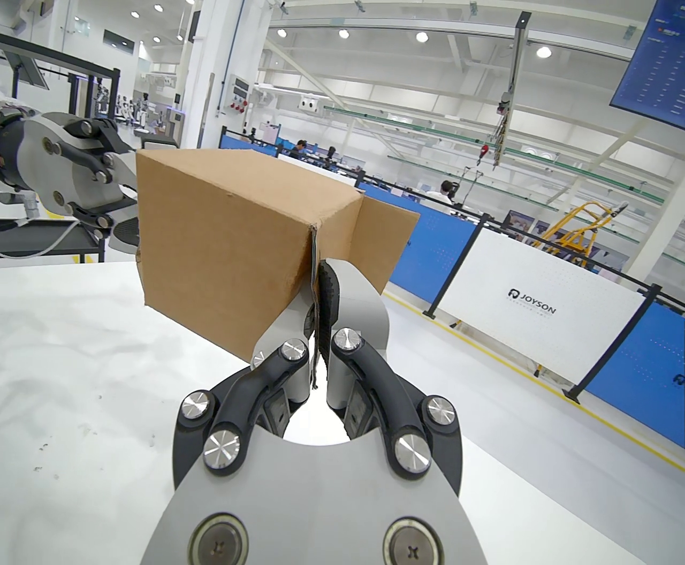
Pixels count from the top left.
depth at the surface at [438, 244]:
2.59 metres
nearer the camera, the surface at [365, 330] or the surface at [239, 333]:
the surface at [365, 330]
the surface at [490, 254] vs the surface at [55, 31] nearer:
the surface at [490, 254]
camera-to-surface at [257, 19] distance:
3.30 metres
